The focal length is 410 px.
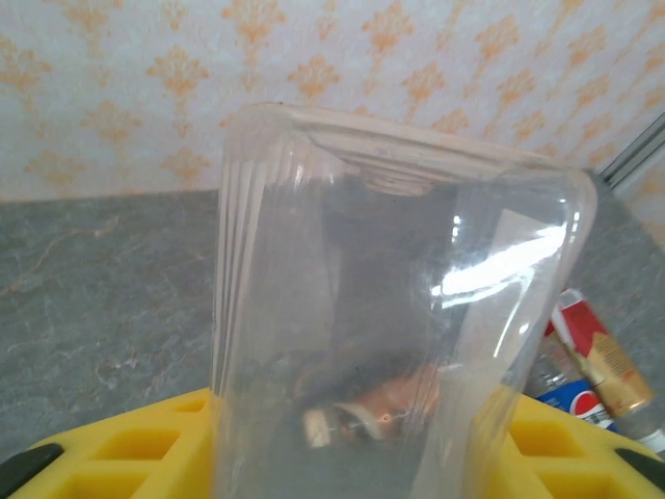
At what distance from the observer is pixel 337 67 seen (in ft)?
1.480

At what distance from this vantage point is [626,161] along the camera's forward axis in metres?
0.744

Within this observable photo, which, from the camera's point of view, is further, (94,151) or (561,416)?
(94,151)

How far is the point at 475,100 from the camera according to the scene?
545 millimetres

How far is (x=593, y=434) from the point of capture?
0.068 metres

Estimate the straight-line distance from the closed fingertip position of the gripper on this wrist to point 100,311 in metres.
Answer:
0.397

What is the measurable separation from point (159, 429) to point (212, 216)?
464mm

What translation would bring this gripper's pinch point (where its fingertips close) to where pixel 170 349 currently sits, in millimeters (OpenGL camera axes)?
(-158, -65, -315)

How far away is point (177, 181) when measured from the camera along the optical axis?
52.2 centimetres

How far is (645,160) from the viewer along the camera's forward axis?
2.376ft

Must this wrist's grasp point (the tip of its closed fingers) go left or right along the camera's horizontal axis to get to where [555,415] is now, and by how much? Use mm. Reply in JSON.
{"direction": "right", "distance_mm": 41}

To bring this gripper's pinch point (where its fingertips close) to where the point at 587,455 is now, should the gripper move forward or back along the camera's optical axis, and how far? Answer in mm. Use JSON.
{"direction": "back", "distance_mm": 31}

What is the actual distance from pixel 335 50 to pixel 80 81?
0.255 metres

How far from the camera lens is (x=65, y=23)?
348 millimetres

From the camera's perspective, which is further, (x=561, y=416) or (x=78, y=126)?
(x=78, y=126)

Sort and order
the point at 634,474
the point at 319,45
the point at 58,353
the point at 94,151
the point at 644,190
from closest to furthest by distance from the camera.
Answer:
the point at 634,474 → the point at 58,353 → the point at 319,45 → the point at 94,151 → the point at 644,190

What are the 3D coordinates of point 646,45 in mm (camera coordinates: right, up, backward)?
(429, 276, -546)

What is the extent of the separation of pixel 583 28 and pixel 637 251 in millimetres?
368

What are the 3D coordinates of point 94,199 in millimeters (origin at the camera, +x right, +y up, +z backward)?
(-282, 62, -491)

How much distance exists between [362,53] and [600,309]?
1.538 feet

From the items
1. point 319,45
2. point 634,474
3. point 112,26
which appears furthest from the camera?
point 319,45

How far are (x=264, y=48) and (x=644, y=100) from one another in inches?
24.03

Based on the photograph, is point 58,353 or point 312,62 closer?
point 58,353

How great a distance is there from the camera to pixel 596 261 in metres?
0.619

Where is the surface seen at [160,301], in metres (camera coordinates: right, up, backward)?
(-0.178, -0.055, -0.434)

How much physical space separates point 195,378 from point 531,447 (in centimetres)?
37.4

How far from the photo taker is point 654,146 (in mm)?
703
